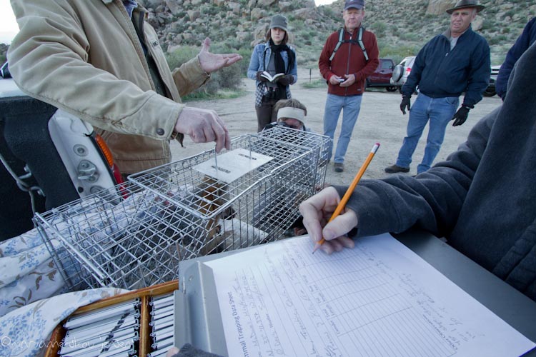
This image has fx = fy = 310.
### Is the woman holding book @ (x=273, y=71) more than 0.28 m in width? Return a boolean.
true

### Give the depth of the woman holding book @ (x=273, y=71) relative to the camera. Reply in plain English.
I'd estimate 2.58 m.

### how far the woman holding book @ (x=273, y=71) from the navy fleece jacket @ (x=452, y=68)
Reply in plain English.
Around 1.31 m.

### For this image, determine the depth of the navy fleece jacket @ (x=452, y=68). Reply in plain English.
I'd estimate 2.11 m.

### Tell me how wide the navy fleece jacket @ (x=452, y=68) is. Reply in plain English.
0.63 m

